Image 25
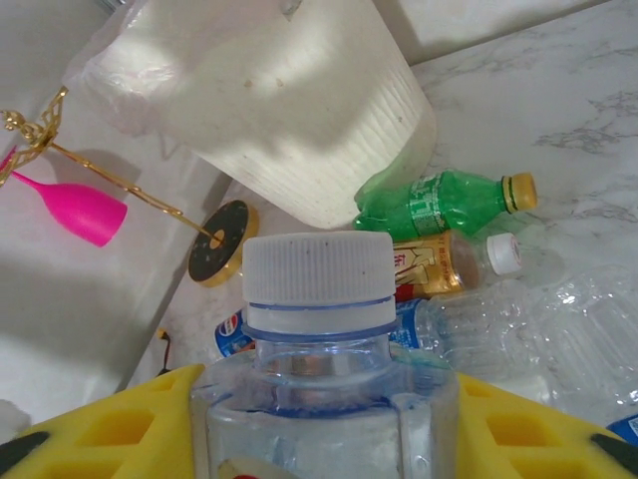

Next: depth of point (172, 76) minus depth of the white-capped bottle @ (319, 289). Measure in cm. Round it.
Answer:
Approximately 22 centimetres.
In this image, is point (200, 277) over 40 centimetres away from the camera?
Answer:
Yes.
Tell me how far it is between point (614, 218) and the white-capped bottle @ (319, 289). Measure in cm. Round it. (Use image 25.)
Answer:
Approximately 31 centimetres.
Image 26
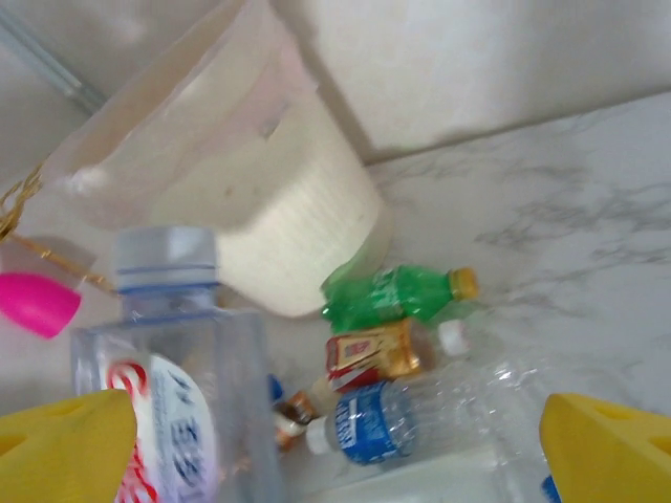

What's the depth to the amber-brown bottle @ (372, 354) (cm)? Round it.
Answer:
Approximately 37 centimetres.
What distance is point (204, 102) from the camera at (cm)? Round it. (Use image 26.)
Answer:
Approximately 31 centimetres.
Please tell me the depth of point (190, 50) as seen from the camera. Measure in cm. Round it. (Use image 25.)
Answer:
Approximately 28 centimetres.
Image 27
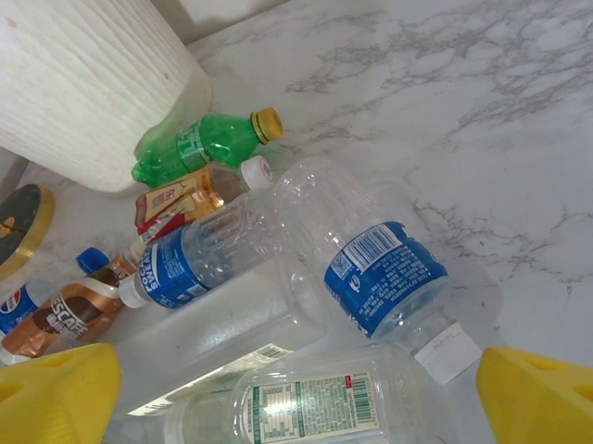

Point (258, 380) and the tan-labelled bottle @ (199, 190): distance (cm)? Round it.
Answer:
Approximately 17 centimetres.
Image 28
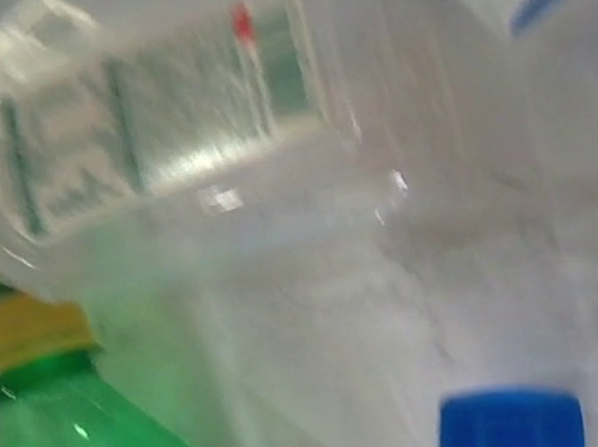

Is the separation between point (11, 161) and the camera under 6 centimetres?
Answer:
No.
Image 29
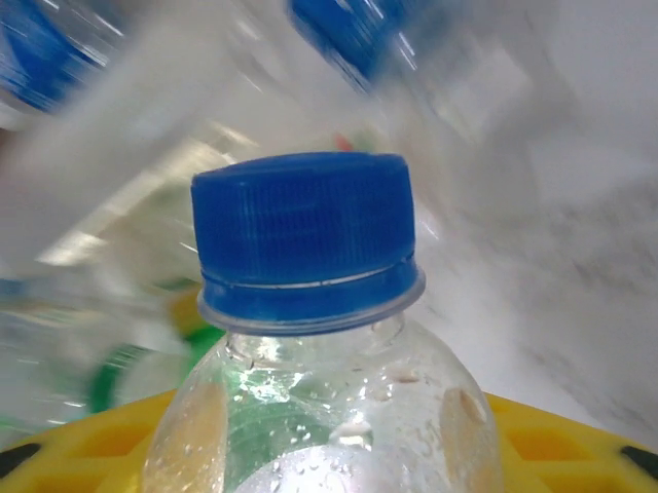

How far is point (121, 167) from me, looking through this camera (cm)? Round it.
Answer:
Approximately 25 centimetres.
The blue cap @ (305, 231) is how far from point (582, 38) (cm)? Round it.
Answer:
Approximately 17 centimetres.
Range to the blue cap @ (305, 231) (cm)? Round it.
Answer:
Approximately 6 centimetres.
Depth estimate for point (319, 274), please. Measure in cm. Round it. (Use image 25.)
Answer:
Approximately 7 centimetres.
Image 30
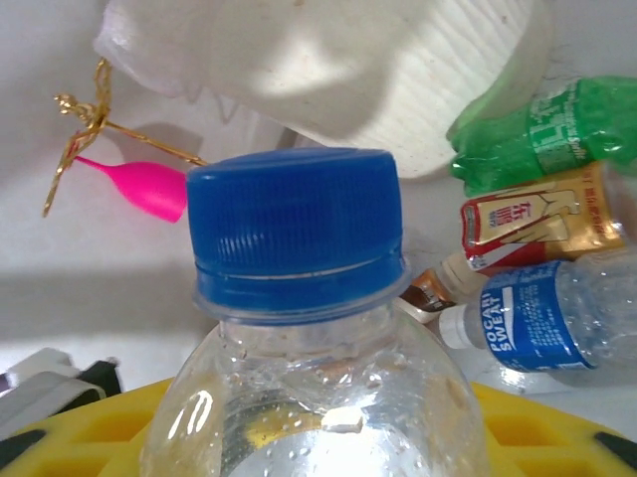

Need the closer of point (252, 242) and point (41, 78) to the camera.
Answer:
Point (252, 242).
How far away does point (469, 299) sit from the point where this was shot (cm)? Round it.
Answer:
Approximately 30 centimetres.
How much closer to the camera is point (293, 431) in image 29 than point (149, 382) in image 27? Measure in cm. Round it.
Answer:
19 centimetres.
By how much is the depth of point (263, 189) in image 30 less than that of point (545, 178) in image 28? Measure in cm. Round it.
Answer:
9 centimetres.
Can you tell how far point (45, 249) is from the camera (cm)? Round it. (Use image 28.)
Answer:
Approximately 14 centimetres.
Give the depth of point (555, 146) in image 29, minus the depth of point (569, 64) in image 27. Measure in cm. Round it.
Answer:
-10 centimetres.
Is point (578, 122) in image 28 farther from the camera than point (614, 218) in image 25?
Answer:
No.
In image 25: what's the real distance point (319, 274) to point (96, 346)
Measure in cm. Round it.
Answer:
Approximately 75 centimetres.
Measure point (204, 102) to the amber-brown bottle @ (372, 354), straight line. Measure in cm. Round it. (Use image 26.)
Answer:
Approximately 25 centimetres.
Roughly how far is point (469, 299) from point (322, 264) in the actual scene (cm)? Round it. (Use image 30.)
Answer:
Approximately 26 centimetres.
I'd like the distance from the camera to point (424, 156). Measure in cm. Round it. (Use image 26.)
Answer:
Approximately 59 centimetres.
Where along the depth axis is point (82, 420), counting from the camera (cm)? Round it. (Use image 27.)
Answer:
Approximately 8 centimetres.
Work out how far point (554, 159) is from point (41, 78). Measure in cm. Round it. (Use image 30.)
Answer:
Approximately 66 centimetres.
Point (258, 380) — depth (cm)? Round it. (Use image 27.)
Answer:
Approximately 21 centimetres.
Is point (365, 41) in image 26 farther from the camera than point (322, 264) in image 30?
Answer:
Yes.
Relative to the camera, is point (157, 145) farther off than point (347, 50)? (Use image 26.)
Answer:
No.
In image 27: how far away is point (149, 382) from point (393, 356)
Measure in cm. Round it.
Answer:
Approximately 17 centimetres.
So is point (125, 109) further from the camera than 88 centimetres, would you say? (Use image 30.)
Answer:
No.
